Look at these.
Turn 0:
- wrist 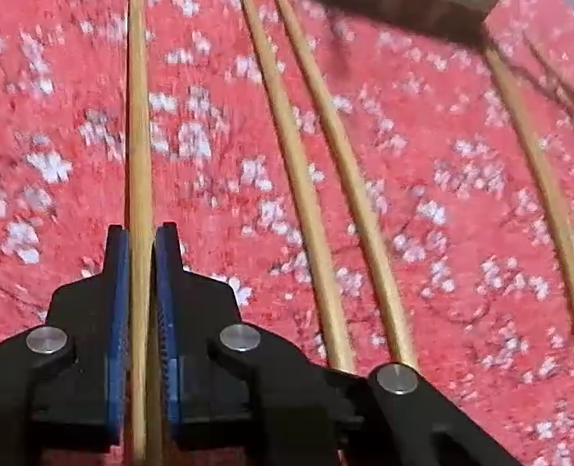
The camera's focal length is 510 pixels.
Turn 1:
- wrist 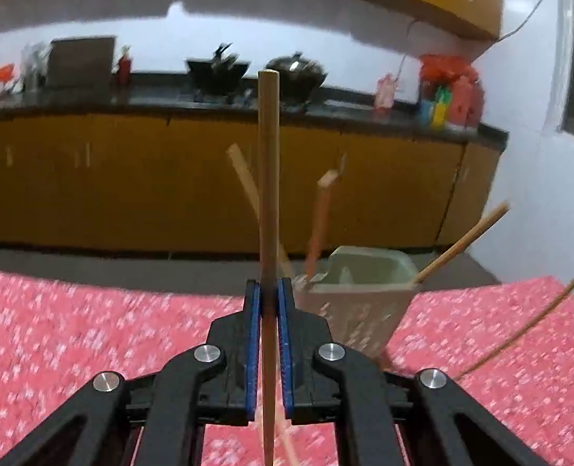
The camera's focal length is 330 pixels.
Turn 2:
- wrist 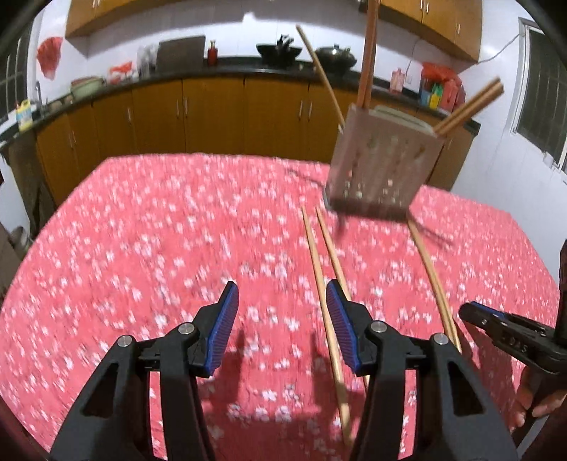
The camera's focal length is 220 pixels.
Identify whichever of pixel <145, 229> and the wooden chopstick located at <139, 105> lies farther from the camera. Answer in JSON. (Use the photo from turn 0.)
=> {"answer": "wooden chopstick located at <139, 105>"}
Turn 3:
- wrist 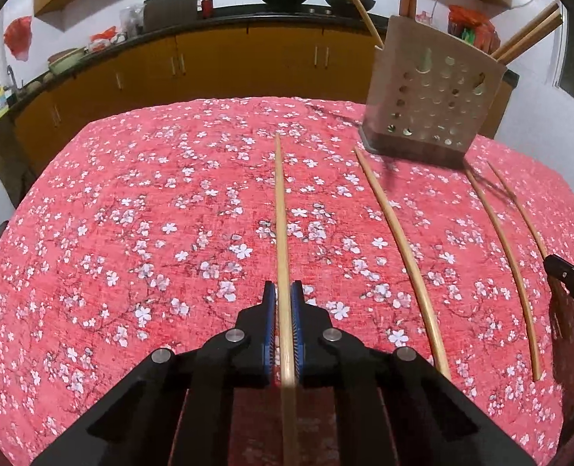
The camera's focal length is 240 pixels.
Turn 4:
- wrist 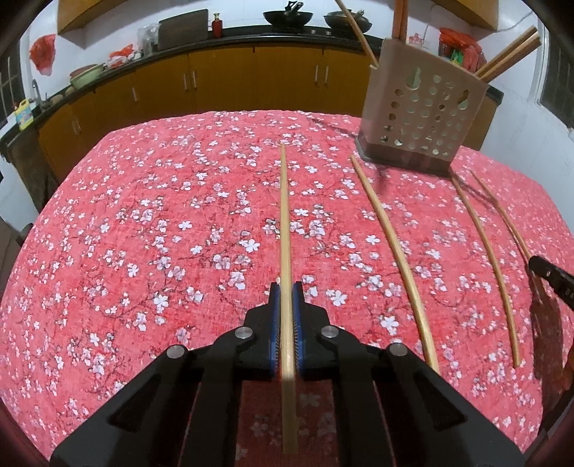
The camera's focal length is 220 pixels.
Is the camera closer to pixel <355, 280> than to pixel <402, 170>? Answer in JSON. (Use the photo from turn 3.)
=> {"answer": true}
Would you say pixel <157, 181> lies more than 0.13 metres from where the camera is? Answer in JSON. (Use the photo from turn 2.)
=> {"answer": true}
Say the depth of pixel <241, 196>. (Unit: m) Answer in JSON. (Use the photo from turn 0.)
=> {"answer_m": 0.172}
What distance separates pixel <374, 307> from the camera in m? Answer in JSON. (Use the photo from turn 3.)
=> {"answer_m": 0.128}
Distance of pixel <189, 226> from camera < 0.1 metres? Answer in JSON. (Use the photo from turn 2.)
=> {"answer": false}
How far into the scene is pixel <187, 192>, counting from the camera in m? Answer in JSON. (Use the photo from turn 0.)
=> {"answer_m": 0.163}
